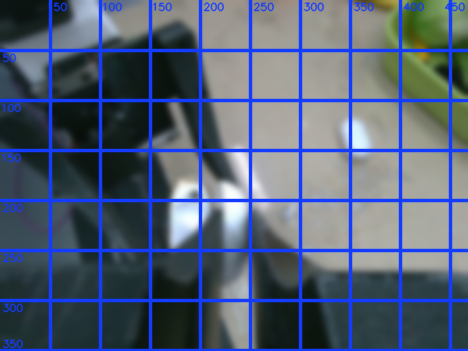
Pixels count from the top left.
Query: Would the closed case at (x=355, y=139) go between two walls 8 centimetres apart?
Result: yep
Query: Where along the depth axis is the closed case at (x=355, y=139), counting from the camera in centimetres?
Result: 43.3 centimetres
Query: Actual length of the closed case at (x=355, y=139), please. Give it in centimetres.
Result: 6.6 centimetres
